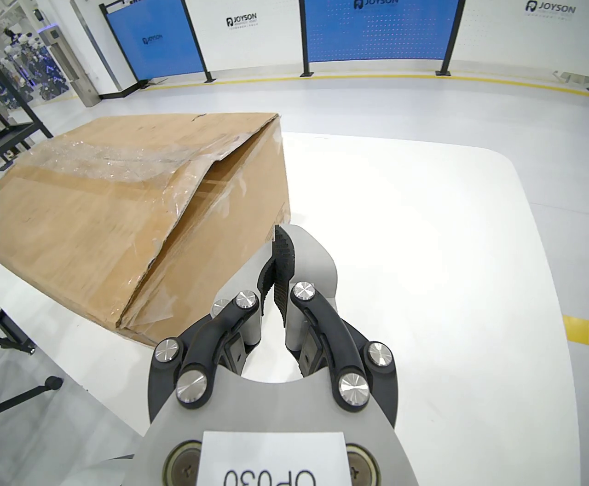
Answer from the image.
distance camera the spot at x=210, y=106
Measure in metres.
Roughly 2.417 metres.
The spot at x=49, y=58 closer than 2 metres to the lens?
No.
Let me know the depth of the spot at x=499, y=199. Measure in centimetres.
Roughly 31.4 centimetres.
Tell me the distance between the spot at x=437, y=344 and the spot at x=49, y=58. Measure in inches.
Roughly 209.7 inches.
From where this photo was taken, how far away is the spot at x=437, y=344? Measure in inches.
Roughly 8.5 inches.
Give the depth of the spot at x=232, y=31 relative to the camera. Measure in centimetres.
Roughly 241.6 centimetres.
